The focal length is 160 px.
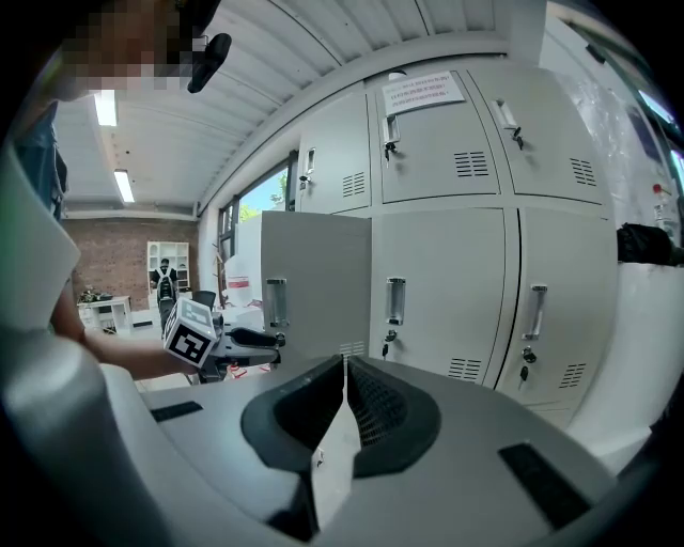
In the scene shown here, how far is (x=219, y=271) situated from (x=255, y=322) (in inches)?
103.31

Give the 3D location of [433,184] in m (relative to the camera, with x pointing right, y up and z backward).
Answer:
(0.199, 0.205, -0.308)

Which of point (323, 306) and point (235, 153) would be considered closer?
point (323, 306)

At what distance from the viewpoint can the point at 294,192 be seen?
1.644 m

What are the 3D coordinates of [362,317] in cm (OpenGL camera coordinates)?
(4.8, -11.2, -41.7)

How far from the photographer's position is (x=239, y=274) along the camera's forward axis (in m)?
1.423

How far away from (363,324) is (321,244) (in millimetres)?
234

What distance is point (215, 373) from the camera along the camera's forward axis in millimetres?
203

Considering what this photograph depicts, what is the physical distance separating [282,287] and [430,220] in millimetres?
354

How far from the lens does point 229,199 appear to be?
107.97 inches

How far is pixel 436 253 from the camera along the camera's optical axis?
0.315 meters

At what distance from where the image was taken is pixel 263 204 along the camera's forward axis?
7.125 feet

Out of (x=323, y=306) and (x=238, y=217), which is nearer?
(x=323, y=306)

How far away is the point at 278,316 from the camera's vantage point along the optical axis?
1.114 ft

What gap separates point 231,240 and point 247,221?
71.3 cm

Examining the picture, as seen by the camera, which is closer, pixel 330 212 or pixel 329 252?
pixel 329 252

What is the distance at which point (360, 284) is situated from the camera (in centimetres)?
40.9

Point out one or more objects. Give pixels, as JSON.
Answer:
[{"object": "paper notice", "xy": [418, 93]}]
